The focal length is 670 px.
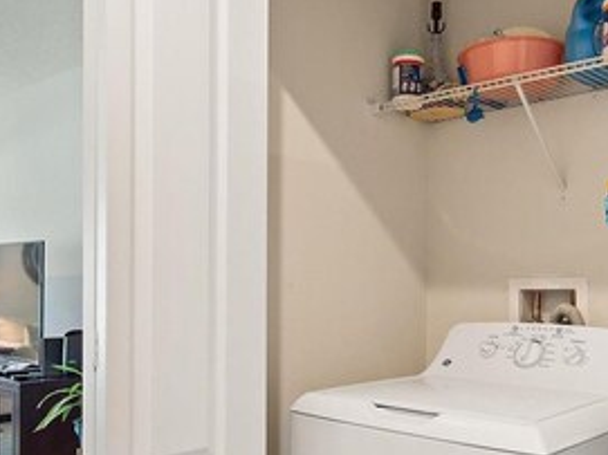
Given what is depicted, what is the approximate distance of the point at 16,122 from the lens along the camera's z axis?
519 centimetres

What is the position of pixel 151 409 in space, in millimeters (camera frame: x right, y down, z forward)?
(-268, 329, 1217)

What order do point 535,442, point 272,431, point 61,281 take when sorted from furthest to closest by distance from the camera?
1. point 61,281
2. point 272,431
3. point 535,442

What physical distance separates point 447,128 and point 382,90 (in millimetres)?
267

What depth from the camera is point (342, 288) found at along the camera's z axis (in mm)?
1865

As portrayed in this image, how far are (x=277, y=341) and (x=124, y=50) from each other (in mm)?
794

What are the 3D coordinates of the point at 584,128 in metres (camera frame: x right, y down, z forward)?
(0.79, -0.27, 1.82)

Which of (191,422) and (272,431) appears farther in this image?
(272,431)

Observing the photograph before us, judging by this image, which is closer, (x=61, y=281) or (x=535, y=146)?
(x=535, y=146)

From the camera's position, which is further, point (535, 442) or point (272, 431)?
point (272, 431)

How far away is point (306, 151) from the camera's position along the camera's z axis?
1.80m

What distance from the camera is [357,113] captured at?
1955 mm

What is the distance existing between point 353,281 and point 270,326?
0.33 m

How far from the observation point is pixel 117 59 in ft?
3.99

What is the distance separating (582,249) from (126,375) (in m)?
1.26

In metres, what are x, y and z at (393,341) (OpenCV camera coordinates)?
(0.28, 0.35, 2.02)

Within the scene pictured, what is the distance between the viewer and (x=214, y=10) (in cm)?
139

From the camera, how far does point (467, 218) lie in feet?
6.82

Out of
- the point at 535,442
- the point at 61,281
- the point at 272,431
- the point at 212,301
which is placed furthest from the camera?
the point at 61,281

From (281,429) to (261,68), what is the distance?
879 millimetres

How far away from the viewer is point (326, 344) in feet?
5.96

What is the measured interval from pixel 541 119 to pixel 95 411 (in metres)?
1.44

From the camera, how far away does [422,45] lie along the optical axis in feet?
7.13
